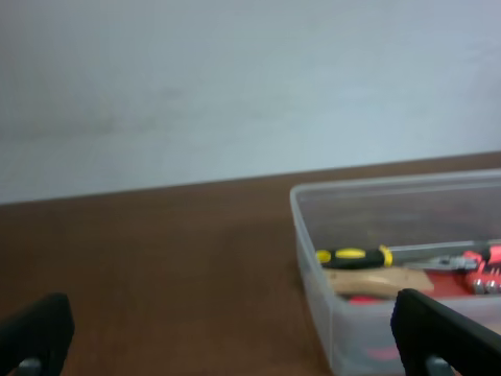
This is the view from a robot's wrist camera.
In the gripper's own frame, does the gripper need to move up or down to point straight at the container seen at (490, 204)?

Move the gripper down.

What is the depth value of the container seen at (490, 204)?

I'd estimate 40.7 cm.

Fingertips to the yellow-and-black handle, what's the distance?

It measures 32.7 cm.

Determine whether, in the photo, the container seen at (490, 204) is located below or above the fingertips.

The container seen at (490, 204) appears above the fingertips in the photo.

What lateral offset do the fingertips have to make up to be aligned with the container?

31.0 cm to the right or so.

